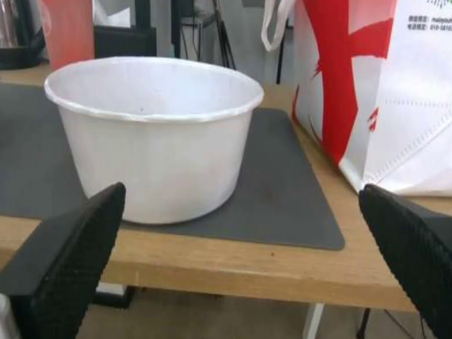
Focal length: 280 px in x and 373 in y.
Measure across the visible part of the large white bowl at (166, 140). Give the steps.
True span ~ 17.1 cm
Edge pixels: (67, 138), (244, 143)
Apparent span = sqrt((244 - 67)**2 + (143 - 138)**2) = 177 px
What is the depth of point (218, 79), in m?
0.402
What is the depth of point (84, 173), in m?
0.278
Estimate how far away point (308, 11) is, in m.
0.387
